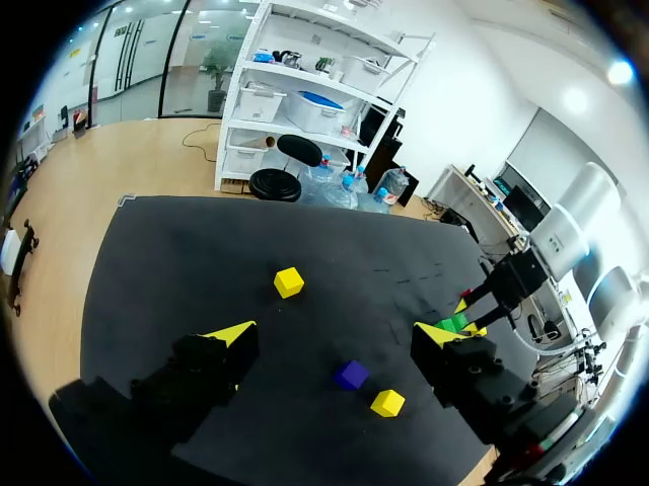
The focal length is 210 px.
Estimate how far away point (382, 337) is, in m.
0.322
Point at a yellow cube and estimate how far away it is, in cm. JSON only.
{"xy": [289, 282], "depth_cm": 29.1}
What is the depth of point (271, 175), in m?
1.197
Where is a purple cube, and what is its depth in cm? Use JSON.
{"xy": [352, 374], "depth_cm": 23.3}
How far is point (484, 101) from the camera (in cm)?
158.7
